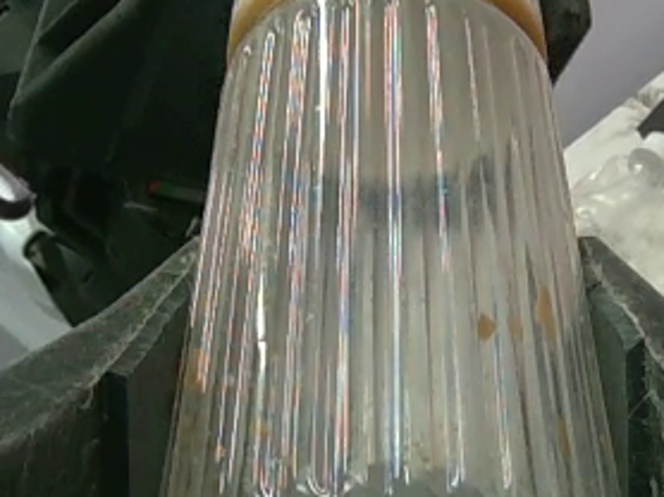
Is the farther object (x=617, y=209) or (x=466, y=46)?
(x=617, y=209)

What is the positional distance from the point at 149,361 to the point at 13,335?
0.449 m

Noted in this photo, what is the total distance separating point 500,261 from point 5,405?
0.052 metres

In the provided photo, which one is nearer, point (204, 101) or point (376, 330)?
point (376, 330)

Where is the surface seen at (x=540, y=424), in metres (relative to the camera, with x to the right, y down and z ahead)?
(0.022, 0.018, 0.096)

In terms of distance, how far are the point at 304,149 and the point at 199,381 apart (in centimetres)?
2.9

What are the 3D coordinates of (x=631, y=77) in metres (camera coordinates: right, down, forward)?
(0.285, -0.161, 0.853)

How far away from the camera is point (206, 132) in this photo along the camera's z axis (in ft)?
0.725

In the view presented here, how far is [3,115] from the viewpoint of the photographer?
12.06 inches

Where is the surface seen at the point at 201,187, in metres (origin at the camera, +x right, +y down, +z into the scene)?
(-0.030, -0.015, 0.223)

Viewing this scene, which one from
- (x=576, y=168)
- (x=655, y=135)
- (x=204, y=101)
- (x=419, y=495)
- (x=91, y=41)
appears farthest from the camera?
(x=576, y=168)

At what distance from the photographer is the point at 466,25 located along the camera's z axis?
12.4cm

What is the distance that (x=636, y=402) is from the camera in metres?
0.098

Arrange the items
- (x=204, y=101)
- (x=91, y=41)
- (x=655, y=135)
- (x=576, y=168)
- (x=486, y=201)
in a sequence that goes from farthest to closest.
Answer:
(x=576, y=168)
(x=655, y=135)
(x=204, y=101)
(x=91, y=41)
(x=486, y=201)

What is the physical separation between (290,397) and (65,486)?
0.91 inches

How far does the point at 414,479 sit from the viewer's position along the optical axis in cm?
9.0

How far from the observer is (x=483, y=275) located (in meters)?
0.104

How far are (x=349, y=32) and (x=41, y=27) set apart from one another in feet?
0.355

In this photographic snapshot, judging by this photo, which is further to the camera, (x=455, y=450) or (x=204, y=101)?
(x=204, y=101)

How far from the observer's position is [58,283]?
0.370 metres

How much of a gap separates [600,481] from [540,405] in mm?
11

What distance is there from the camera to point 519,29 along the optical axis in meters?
0.131

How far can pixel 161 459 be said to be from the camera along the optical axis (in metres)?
0.109
